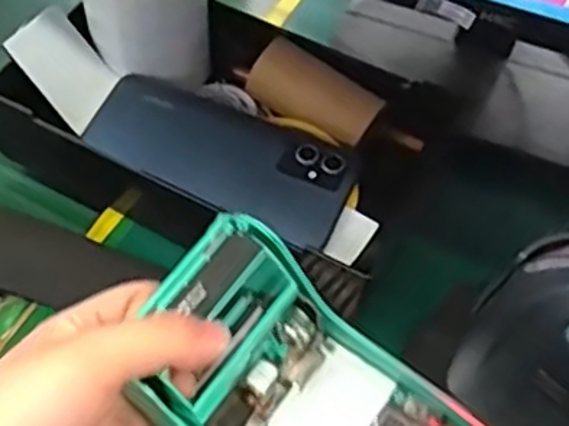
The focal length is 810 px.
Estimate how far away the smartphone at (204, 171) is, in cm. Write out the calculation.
Opposite edges: (106, 98), (345, 210)
Actual span across the view ≈ 15.9 cm
Apparent span = √((345 - 106)² + (210 - 98)²) = 264 px
Distance = focal length · actual span / apparent span = 810 · 15.9 / 264 = 48.8 cm
